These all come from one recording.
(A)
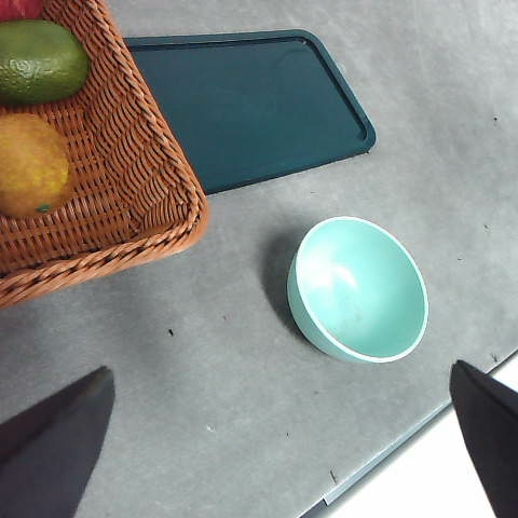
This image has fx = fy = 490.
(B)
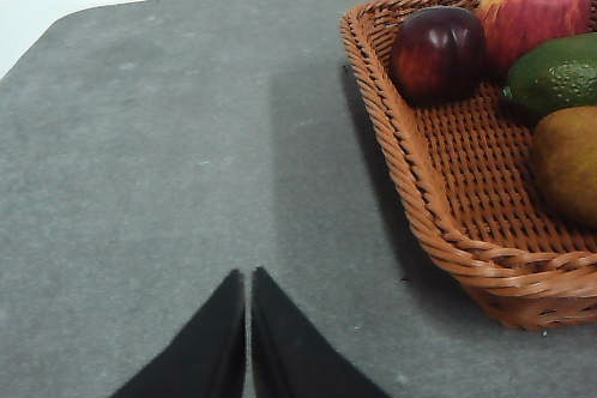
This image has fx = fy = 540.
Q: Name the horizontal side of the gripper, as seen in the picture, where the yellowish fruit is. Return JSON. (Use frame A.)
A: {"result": "left"}
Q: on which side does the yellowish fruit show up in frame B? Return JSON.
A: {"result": "right"}
